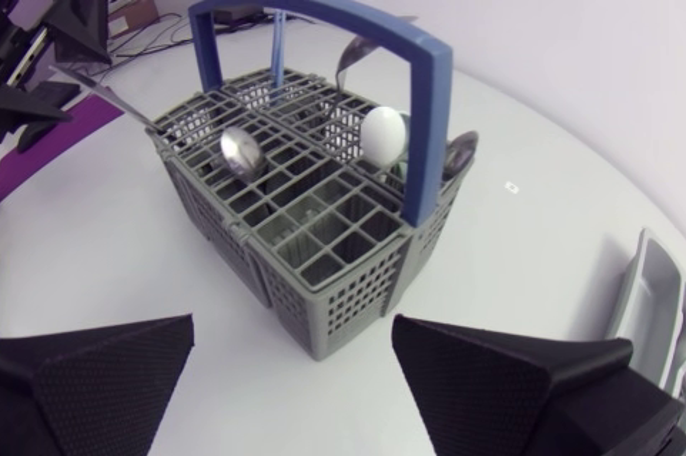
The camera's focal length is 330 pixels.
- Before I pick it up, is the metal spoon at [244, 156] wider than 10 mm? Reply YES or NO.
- YES
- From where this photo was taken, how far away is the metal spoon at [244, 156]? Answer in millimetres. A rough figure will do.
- 185 mm
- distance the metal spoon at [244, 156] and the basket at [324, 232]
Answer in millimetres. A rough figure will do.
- 66 mm
